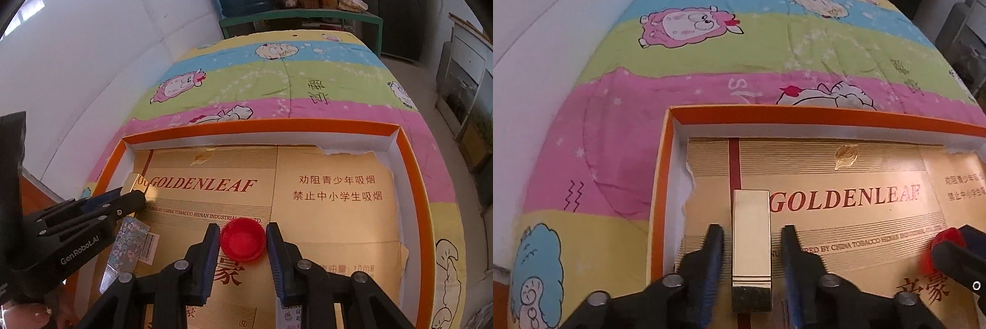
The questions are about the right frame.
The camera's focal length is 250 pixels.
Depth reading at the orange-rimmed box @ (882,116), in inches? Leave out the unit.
5.9
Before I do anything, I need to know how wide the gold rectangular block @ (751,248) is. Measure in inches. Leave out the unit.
0.7
